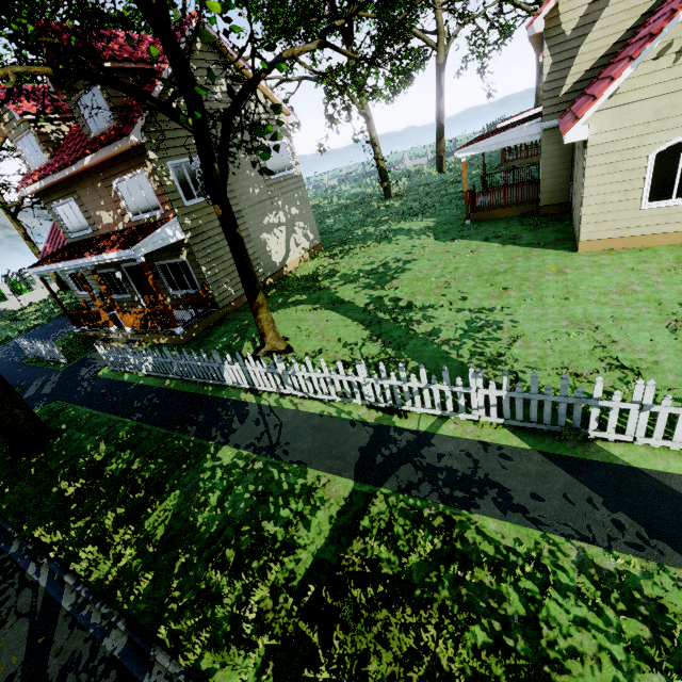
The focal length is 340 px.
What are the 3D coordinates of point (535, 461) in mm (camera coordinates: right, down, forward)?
(2785, 1732, 4883)

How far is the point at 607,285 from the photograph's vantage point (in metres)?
8.21

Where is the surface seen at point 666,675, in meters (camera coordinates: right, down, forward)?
(2.80, 2.87, 2.93)

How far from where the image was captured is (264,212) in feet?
49.6

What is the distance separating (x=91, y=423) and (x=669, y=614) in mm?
11380

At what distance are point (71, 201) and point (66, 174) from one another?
2.03 meters

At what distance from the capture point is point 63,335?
17.2 m

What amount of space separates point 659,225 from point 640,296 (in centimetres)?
325

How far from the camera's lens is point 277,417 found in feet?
23.8

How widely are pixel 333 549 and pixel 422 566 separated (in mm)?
1189

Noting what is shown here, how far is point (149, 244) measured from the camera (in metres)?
10.8

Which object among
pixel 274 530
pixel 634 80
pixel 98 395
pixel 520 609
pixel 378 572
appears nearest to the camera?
pixel 520 609

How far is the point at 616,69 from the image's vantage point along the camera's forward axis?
789cm

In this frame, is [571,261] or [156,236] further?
[156,236]

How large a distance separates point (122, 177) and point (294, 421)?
10.9 metres

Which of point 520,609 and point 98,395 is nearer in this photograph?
point 520,609

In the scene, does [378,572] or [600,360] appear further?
[600,360]

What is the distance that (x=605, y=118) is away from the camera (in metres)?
8.45

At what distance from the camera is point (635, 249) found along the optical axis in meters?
9.42

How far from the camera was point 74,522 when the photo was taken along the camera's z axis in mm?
6238

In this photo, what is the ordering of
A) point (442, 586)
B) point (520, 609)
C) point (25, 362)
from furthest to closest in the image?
point (25, 362), point (442, 586), point (520, 609)

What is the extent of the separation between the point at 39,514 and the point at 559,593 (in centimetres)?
873

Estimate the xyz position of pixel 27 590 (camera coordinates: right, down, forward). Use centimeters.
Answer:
(-491, 391, 534)
